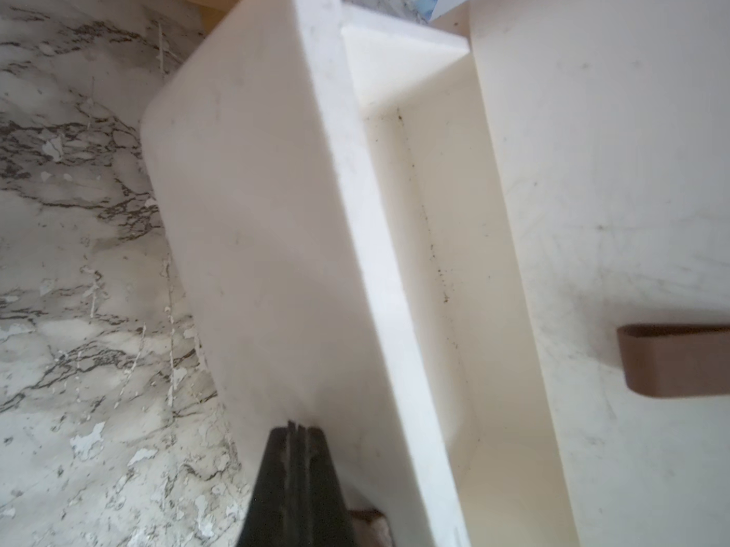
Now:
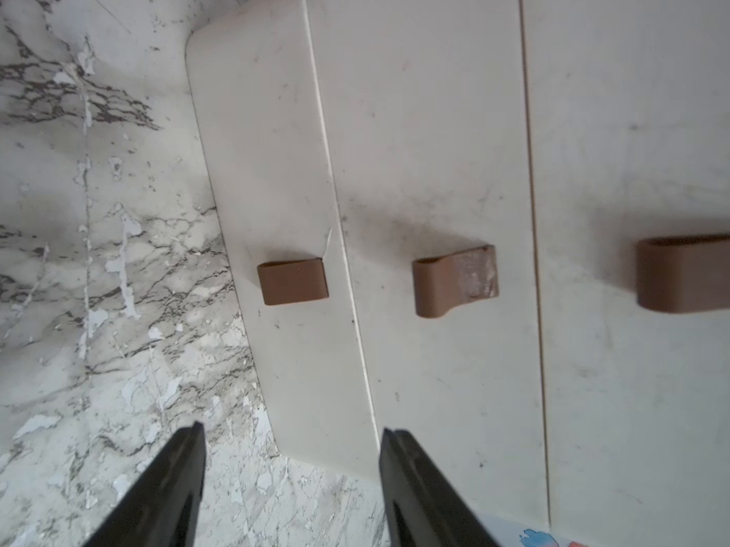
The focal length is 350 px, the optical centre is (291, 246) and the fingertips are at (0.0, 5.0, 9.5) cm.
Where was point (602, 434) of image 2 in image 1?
[619, 500]
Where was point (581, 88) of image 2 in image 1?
[546, 196]
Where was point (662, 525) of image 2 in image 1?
out of view
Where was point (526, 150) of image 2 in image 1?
[509, 242]
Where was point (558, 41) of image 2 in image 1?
[520, 158]
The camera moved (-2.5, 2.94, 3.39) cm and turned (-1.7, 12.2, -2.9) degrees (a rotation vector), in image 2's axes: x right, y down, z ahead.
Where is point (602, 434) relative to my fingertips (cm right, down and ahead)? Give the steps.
In image 1: (619, 500)
Lens distortion: small
Without the rotation = (619, 500) rotated by (1.7, -12.2, 2.9) degrees = (486, 461)
Disparity in x = 486 - 602 = -116 px
Pixels from centre = 486 - 291 = 195 px
Depth = (focal length · move right - pixels from centre · move ahead) / disparity = (350 · (-2.5) - 195 · 3.39) / (-116) = (-875 - 661.05) / (-116) = -1536.05 / (-116) = 13.2 cm
Right of the camera ≈ 11.8 cm
Down from the camera ≈ 6.6 cm
From the fingertips = (right, down, depth) - fingertips = (11.8, 6.6, 13.2) - (0.0, 5.0, 9.5) = (11.8, 1.6, 3.7) cm
Between the fingers? no
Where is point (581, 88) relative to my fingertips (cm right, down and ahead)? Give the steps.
In image 1: (546, 196)
Lens distortion: small
Without the rotation = (546, 196) rotated by (1.7, -12.2, 2.9) degrees = (449, 202)
Disparity in x = 449 - 581 = -132 px
Pixels from centre = 449 - 291 = 158 px
Depth = (focal length · move right - pixels from centre · move ahead) / disparity = (350 · (-2.5) - 158 · 3.39) / (-132) = (-875 - 535.62) / (-132) = -1410.62 / (-132) = 10.7 cm
Right of the camera ≈ 8.9 cm
Down from the camera ≈ -4.6 cm
From the fingertips = (right, down, depth) - fingertips = (8.9, -4.6, 10.7) - (0.0, 5.0, 9.5) = (8.9, -9.6, 1.2) cm
Between the fingers? no
